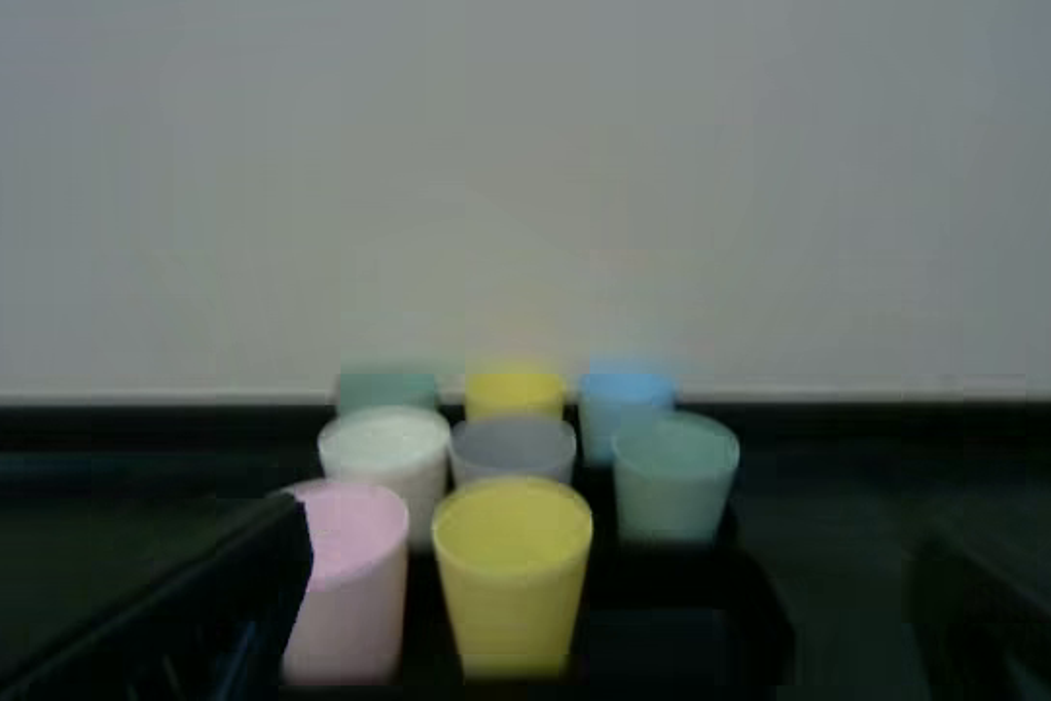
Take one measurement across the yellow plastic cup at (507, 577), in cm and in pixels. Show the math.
True size: about 6.1 cm
Opposite edges: (440, 577), (582, 577)
Size in pixels = 582 - 440 = 142 px
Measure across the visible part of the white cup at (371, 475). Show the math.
True size: about 6.6 cm
Opposite edges: (325, 473), (444, 479)
Size in pixels = sqrt((444 - 325)^2 + (479 - 473)^2) = 119 px
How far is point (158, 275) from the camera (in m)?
0.47
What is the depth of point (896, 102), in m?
0.47
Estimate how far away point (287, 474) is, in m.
0.50
